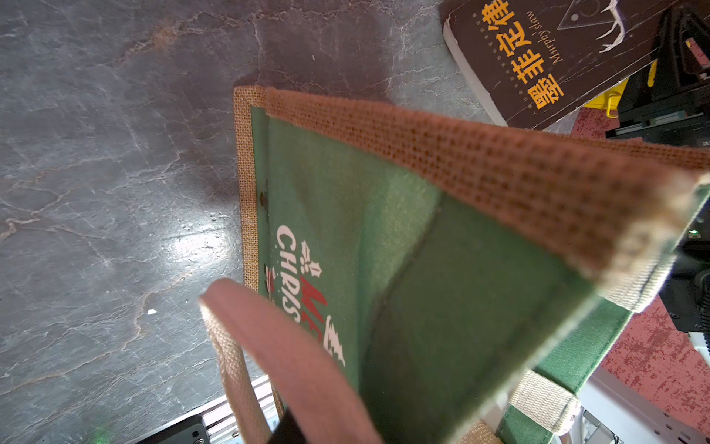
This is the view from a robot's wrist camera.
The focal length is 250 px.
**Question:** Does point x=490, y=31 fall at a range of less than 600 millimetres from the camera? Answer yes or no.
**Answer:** Yes.

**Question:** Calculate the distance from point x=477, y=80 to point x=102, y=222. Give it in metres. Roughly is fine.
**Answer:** 0.37 metres.

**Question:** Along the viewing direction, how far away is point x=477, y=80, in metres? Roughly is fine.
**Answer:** 0.27 metres.

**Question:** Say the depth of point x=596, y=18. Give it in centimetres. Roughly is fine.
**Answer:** 24 centimetres.

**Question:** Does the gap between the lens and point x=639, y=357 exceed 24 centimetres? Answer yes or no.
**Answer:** Yes.

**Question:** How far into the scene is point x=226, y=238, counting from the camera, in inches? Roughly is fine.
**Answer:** 9 inches.

